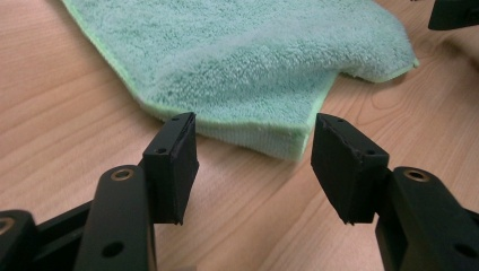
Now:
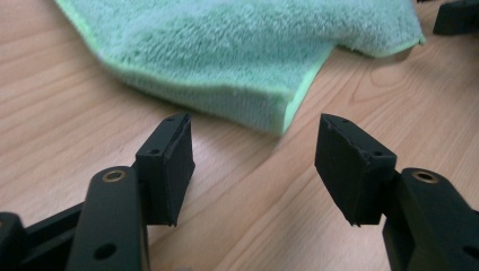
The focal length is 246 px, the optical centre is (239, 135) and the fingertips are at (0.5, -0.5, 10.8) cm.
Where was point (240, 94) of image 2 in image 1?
[264, 129]
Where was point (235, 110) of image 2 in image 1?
[258, 142]
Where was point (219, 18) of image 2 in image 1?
[240, 60]
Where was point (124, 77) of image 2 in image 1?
[161, 116]
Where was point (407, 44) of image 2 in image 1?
[403, 69]
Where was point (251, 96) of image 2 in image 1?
[273, 131]
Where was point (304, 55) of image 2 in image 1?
[312, 84]
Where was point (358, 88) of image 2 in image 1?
[361, 112]
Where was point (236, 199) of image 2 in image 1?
[260, 219]
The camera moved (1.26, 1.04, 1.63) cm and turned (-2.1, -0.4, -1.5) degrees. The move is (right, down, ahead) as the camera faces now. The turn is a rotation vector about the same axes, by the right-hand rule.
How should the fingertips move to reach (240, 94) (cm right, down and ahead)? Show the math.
Match in image 1: (264, 129)
Lens distortion: small
Without the rotation = (264, 129) rotated by (2.1, 0.4, 1.5) degrees = (266, 121)
Parallax in y = 121 - 94 = 27 px
Pixels from centre = 121 - 135 = -14 px
Depth = (focal length · move down - pixels from centre · move ahead) / parallax = (246 · 1.04 - (-14) · 1.63) / 27 = (255.84 - (-22.82)) / 27 = 278.66 / 27 = 10.3 cm
Right of the camera = (x - centre x) · depth / focal length = (240 - 239) · 10.3 / 246 = 0.0 cm
Down from the camera = (y - centre y) · depth / focal length = (94 - 135) · 10.3 / 246 = -1.7 cm
Offset = (right, down, depth) - fingertips = (0.0, -1.7, 10.3) - (0.5, -0.5, 10.8) = (-0.5, -1.2, -0.5) cm
Between the fingers? maybe
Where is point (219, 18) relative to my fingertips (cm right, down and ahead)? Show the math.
Match in image 1: (240, 60)
Lens distortion: small
Without the rotation = (240, 60) rotated by (2.1, 0.4, 1.5) degrees = (244, 50)
Parallax in y = 50 - 18 = 32 px
Pixels from centre = 50 - 135 = -85 px
Depth = (focal length · move down - pixels from centre · move ahead) / parallax = (246 · 1.04 - (-85) · 1.63) / 32 = (255.84 - (-138.55)) / 32 = 394.39 / 32 = 12.3 cm
Right of the camera = (x - centre x) · depth / focal length = (219 - 239) · 12.3 / 246 = -1.0 cm
Down from the camera = (y - centre y) · depth / focal length = (18 - 135) · 12.3 / 246 = -5.9 cm
Offset = (right, down, depth) - fingertips = (-1.0, -5.9, 12.3) - (0.5, -0.5, 10.8) = (-1.5, -5.4, 1.5) cm
Between the fingers? no
